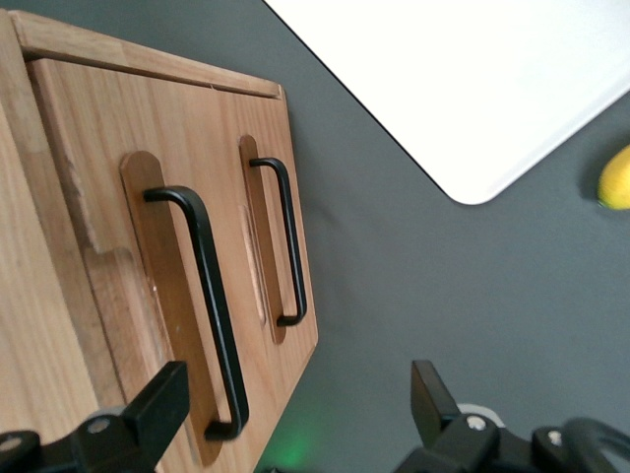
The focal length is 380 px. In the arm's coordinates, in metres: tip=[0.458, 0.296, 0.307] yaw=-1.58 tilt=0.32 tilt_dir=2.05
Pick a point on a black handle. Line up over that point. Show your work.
Black handle: at (182, 196)
Spot straight below the gripper: (388, 207)
Error right in the picture ~ -0.080 m
Error up in the picture ~ 0.061 m
Picture right, in the arm's axes = (cos(yaw), sin(yaw)) = (cos(-1.58), sin(-1.58)) = (-0.009, -1.000)
Picture up, in the arm's axes = (-sin(yaw), cos(yaw)) = (1.000, -0.009)
Move = error right * picture right + error up * picture up = -0.080 * (-0.009, -1.000) + 0.061 * (1.000, -0.009) = (0.062, 0.079) m
New position = tip + move = (0.458, 0.296) + (0.062, 0.079) = (0.520, 0.375) m
Distance to move = sqrt(0.062**2 + 0.079**2) = 0.100 m
Already lined up (within 0.02 m)? 0.100 >= 0.02, so no
